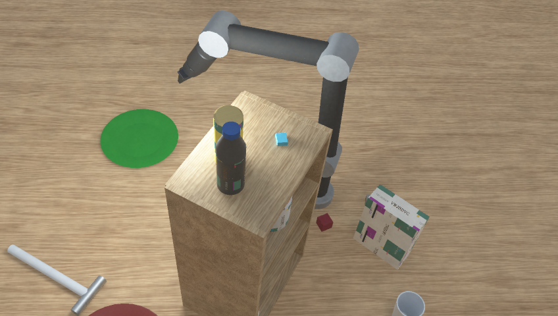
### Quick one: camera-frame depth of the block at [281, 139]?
3.6 feet from the camera.

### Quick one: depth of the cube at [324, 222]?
5.3 feet from the camera.

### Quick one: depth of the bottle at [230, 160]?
3.1 feet from the camera.

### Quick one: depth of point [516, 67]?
7.1 feet from the camera.

